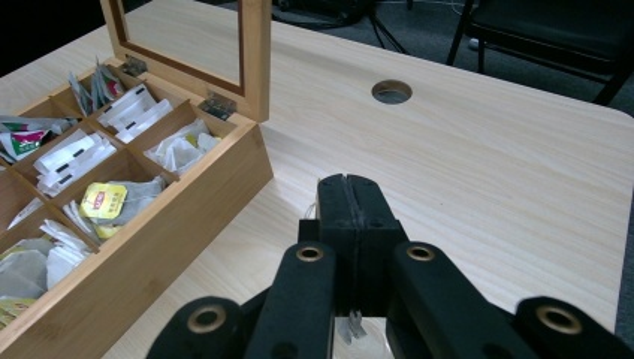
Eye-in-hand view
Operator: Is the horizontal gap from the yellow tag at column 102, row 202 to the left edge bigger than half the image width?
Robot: no
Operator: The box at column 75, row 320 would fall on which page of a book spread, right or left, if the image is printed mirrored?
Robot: right
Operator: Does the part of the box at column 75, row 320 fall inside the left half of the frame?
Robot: yes
